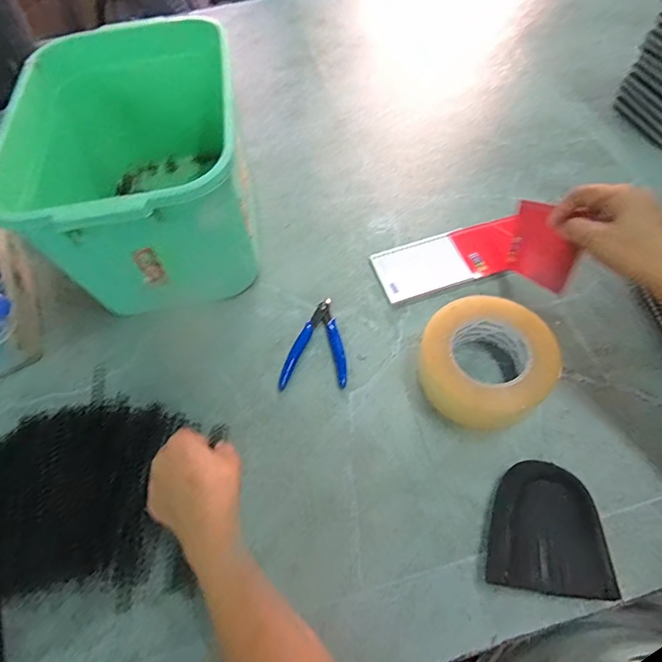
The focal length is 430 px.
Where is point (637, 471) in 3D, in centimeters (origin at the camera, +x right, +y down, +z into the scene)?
(29.5, 13.5, 40.6)

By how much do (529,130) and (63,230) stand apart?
672 millimetres

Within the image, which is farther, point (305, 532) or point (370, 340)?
point (370, 340)

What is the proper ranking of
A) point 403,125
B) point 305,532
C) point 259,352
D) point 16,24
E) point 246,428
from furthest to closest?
point 16,24, point 403,125, point 259,352, point 246,428, point 305,532

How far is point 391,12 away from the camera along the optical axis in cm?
91.1

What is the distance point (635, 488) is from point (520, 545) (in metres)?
0.13

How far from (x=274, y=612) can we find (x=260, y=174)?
1.877 ft

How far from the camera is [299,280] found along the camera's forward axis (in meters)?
0.56

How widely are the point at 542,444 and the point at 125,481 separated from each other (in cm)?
42.0

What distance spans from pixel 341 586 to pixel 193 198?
38.2 cm

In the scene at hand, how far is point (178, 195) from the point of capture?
40.8cm

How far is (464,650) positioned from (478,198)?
20.94 inches

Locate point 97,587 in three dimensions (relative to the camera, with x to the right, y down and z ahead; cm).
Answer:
(-21.0, 23.0, 39.5)

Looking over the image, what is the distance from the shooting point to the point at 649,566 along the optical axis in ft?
1.20

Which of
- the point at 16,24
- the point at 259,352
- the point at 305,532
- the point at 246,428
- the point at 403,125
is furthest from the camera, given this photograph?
the point at 16,24

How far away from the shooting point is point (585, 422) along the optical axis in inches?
17.05

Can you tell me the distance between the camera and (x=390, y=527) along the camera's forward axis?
407 millimetres

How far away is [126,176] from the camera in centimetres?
69.1

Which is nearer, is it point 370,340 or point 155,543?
point 155,543

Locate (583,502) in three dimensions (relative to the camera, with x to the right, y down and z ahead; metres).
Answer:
(0.226, 0.153, 0.378)

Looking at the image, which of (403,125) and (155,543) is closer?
(155,543)

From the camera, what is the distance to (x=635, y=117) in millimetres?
658

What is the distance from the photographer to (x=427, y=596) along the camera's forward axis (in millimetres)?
376
